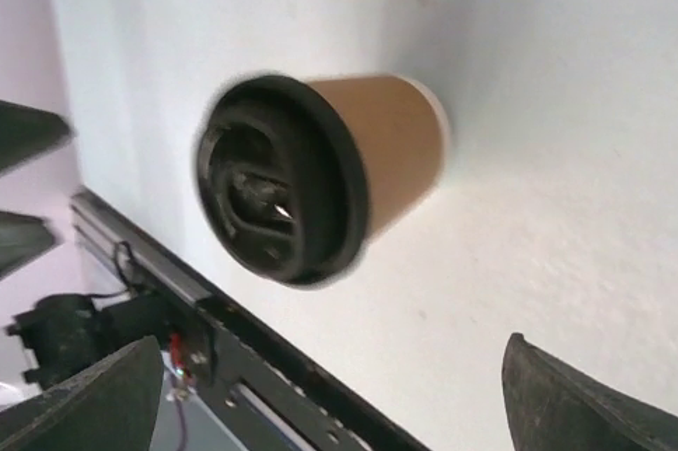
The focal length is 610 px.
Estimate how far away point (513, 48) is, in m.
0.252
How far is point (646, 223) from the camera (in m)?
0.228
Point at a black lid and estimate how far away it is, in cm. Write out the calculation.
Position in the image: (280, 174)
Opposite edges: (248, 82), (315, 284)
Size in pixels = sqrt((315 - 248)**2 + (284 - 82)**2) = 213 px
Physical size ~ 8.2 cm
Distance from the camera = focal length * physical size / size in pixels = 610 * 8.2 / 213 = 23.5 cm
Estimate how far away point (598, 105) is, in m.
0.230
